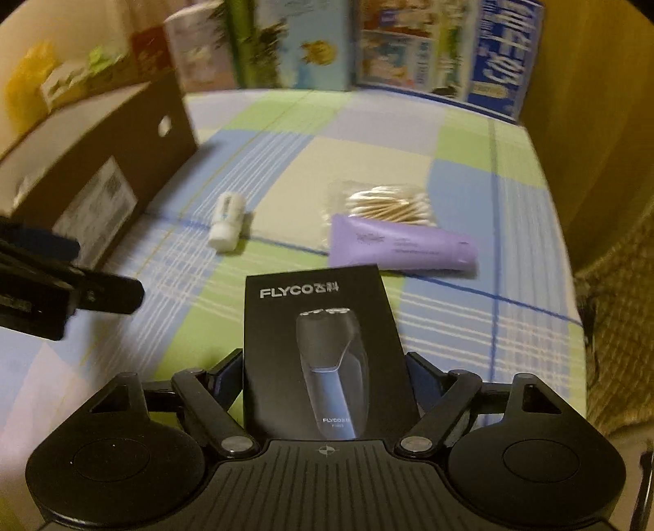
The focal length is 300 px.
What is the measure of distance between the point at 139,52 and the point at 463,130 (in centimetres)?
63.4

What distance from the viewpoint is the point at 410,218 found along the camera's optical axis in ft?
0.778

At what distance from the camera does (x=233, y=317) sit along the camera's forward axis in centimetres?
21.3

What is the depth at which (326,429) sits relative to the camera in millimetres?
106

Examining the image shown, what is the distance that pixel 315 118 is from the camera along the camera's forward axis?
0.378 metres

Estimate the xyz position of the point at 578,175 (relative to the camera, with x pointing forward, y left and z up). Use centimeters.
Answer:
(47.7, -55.9, 23.4)

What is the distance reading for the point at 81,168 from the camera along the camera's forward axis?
189mm

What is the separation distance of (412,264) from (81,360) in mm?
283

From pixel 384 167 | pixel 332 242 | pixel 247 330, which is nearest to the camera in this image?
pixel 247 330

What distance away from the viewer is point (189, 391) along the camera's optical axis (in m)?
0.077

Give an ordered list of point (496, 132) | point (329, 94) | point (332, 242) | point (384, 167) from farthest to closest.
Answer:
1. point (329, 94)
2. point (496, 132)
3. point (384, 167)
4. point (332, 242)

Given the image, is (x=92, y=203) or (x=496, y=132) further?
(x=496, y=132)

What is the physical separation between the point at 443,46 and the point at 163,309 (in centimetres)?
49.7

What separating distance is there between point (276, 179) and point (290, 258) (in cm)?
10.9

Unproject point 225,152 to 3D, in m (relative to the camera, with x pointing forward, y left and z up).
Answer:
(0.339, 0.127, 0.158)

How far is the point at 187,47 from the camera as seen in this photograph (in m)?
0.394

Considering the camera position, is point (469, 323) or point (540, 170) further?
point (540, 170)

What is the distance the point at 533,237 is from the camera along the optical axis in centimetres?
24.6

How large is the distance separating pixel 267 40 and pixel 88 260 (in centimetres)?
42.0

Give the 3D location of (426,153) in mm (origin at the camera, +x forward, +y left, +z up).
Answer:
(322, -115, 148)

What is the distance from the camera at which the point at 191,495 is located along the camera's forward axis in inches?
1.56

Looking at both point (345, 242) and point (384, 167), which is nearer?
point (345, 242)

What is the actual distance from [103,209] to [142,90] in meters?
0.129
